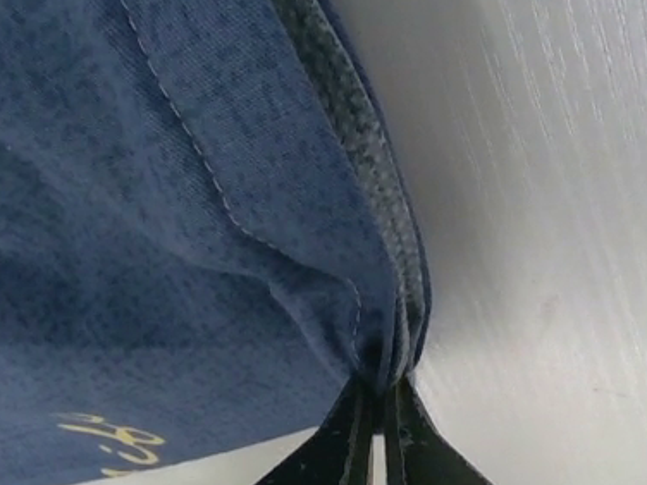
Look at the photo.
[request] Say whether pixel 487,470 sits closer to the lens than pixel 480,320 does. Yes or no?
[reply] no
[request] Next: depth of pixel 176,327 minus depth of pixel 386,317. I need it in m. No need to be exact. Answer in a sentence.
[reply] The distance from the camera to pixel 176,327 exceeds that to pixel 386,317 by 0.03 metres.
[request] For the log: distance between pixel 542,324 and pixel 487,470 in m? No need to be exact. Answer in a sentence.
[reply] A string stretched from pixel 542,324 to pixel 487,470 would measure 0.06 metres.
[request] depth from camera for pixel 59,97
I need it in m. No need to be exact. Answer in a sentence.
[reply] Pixel 59,97 is at a depth of 0.12 metres.
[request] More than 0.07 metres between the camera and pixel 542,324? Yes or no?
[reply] yes
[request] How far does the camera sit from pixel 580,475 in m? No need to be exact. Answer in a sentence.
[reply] The z-distance from the camera to pixel 580,475 is 0.17 metres.
